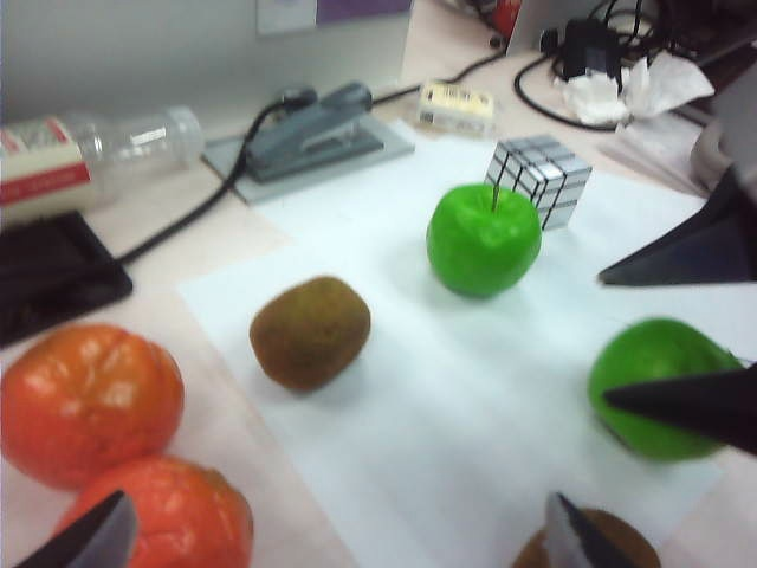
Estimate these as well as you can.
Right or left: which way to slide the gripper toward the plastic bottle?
My answer: left.
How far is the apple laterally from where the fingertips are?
That's 2.7 in to the right.
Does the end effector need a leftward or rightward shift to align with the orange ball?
That's left.
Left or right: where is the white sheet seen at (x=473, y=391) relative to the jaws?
Hmm, right.
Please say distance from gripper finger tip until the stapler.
It measures 15.6 in.
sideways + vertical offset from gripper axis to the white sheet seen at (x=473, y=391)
It's 2.4 in to the right and 5.5 in down.
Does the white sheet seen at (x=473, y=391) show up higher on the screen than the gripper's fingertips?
Yes.
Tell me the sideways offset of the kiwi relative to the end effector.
Around 1.4 in to the left.
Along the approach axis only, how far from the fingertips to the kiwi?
6.9 in ahead.
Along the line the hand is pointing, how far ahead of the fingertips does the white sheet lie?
Roughly 7.8 in ahead of the tips.
